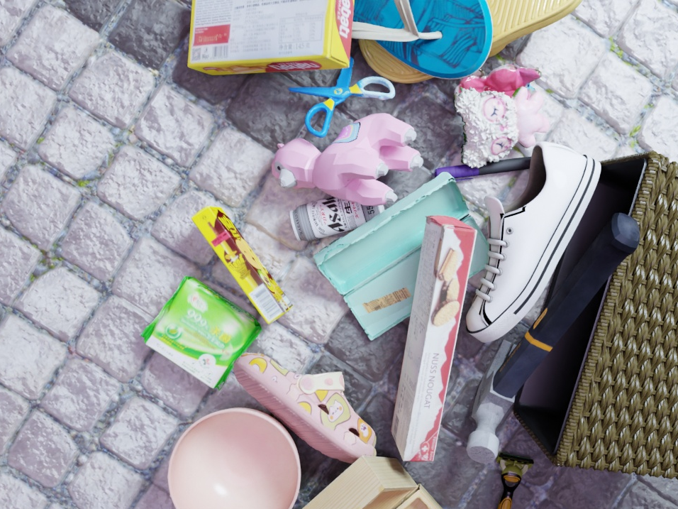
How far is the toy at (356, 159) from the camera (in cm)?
74.0
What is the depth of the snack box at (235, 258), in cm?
75.5
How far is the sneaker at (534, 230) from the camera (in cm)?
74.3
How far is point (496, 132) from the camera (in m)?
0.72
